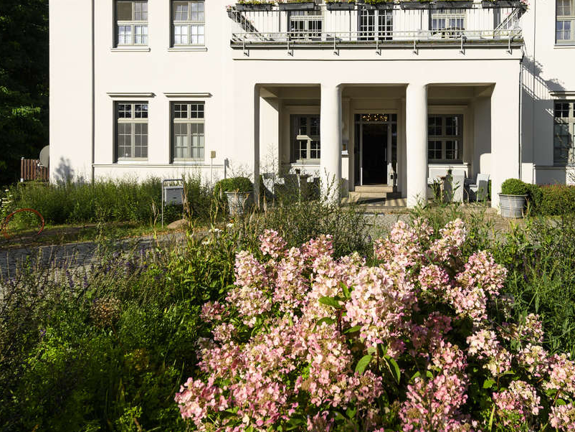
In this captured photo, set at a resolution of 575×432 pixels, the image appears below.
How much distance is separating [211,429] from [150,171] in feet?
45.8

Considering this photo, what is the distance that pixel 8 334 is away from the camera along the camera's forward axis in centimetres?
314

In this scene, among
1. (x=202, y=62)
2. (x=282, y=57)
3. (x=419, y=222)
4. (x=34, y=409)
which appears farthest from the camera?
(x=202, y=62)

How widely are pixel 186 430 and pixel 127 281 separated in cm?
176

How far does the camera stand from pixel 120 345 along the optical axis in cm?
317

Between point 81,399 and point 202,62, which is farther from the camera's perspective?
point 202,62

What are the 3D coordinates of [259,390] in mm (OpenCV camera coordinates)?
(-100, 755, 2057)

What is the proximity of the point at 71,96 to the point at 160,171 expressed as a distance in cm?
393

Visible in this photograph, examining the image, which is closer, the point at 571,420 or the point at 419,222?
the point at 571,420

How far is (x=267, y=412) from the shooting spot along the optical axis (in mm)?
2040

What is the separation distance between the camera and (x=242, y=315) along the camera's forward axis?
2.85 metres

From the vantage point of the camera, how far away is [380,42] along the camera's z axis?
10.9 m

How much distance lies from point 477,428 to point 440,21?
13.2m

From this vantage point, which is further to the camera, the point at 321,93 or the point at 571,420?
the point at 321,93

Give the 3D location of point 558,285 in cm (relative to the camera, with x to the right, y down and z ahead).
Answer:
(197, 50, 289)

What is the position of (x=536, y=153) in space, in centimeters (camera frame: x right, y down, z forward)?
(813, -201, 1248)

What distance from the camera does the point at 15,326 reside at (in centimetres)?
322

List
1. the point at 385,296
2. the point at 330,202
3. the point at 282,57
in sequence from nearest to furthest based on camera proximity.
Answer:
1. the point at 385,296
2. the point at 330,202
3. the point at 282,57

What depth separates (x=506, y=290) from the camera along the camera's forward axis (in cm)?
311

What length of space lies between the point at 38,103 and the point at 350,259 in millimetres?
23602

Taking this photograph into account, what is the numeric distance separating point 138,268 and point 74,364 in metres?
1.74

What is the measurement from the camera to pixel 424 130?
1117cm

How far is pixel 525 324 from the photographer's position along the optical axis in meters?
2.54
